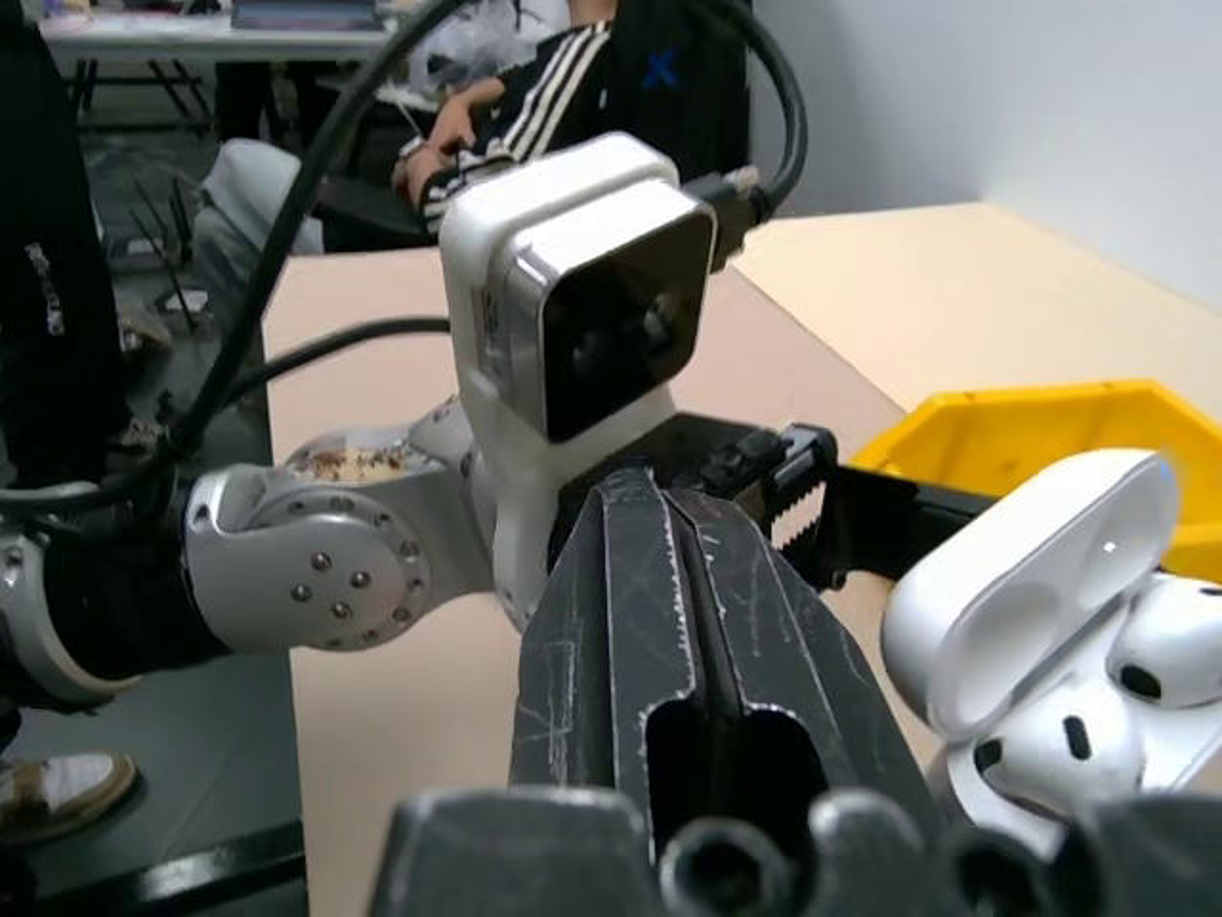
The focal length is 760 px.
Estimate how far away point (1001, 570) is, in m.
0.115
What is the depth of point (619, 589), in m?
0.068
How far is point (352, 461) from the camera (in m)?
0.222
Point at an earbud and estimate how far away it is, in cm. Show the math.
Pixel: (1165, 660)
Edge pixels: (1164, 577), (1164, 705)
Apparent size = 705 - 577 = 128 px
True size ≈ 2.2 cm
Distance from the camera = focal length * true size / apparent size = 760 * 2.2 / 128 = 13.1 cm
